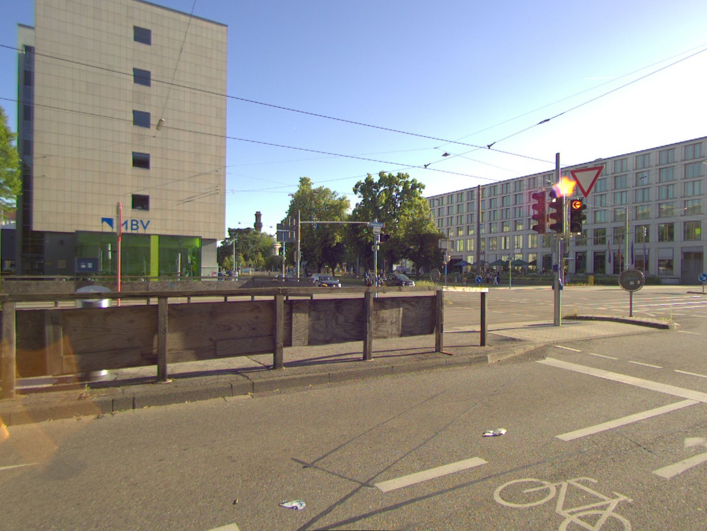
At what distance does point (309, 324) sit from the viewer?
6.15 meters

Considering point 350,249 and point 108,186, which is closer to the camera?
point 108,186

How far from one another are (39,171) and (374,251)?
47.5 meters

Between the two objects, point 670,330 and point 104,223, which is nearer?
point 670,330

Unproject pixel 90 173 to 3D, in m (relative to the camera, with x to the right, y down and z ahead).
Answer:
(-20.53, -6.93, 34.22)

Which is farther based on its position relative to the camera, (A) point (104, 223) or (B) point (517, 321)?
(A) point (104, 223)

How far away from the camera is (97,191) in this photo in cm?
3440

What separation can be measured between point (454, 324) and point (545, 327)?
219 cm

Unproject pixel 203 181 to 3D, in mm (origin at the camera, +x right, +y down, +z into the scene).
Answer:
(-13190, -7120, 38472)

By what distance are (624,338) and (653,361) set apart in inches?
81.4

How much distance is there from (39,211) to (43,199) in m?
0.89

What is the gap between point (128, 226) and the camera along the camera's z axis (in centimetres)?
3191

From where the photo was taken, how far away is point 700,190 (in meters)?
69.9

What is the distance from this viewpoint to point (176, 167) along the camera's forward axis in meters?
37.4

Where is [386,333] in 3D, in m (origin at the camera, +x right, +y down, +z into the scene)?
(0.53, 1.03, 6.84)

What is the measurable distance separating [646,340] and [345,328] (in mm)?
6801

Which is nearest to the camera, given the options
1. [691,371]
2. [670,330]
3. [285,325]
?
[285,325]

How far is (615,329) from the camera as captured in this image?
410 inches

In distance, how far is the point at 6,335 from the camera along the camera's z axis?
4363mm

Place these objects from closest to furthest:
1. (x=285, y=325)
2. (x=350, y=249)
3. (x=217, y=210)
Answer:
(x=285, y=325)
(x=217, y=210)
(x=350, y=249)

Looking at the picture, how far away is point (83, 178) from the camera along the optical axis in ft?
112

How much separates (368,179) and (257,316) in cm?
6171

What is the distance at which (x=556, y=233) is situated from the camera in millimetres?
11734
